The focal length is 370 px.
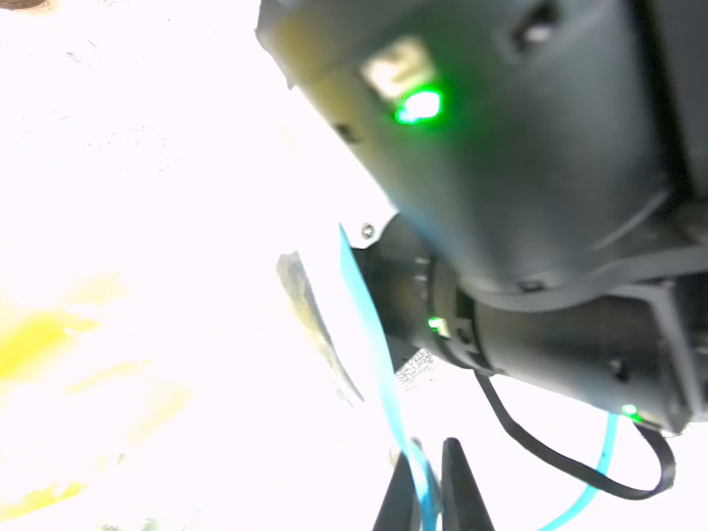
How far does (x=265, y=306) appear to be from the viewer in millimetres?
236

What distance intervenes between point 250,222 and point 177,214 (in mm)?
43

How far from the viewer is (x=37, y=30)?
1.080 feet

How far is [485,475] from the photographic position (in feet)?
0.647

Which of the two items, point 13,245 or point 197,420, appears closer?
point 197,420

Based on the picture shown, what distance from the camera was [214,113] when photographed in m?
0.309

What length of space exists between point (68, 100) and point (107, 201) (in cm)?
9.3

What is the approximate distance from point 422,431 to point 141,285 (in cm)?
17.6

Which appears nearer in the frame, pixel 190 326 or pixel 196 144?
pixel 190 326

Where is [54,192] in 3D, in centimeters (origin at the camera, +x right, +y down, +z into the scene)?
(-17.6, -4.3, 26.1)

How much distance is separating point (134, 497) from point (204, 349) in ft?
0.211

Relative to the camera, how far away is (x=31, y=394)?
0.676 feet

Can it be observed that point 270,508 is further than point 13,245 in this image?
No

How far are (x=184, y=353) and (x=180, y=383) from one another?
0.015 m

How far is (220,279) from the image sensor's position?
0.242m

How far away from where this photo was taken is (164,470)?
193 mm

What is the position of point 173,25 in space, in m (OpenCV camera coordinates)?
(-0.156, -0.201, 0.356)

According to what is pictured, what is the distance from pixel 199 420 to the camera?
0.668 feet

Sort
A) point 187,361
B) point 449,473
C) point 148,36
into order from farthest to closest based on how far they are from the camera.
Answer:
point 148,36 → point 187,361 → point 449,473

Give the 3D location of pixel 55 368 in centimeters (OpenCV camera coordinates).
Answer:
(-14.0, 4.6, 21.2)

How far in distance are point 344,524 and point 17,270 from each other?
0.694 feet

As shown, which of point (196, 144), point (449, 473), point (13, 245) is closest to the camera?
point (449, 473)

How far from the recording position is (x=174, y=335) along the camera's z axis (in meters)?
0.223
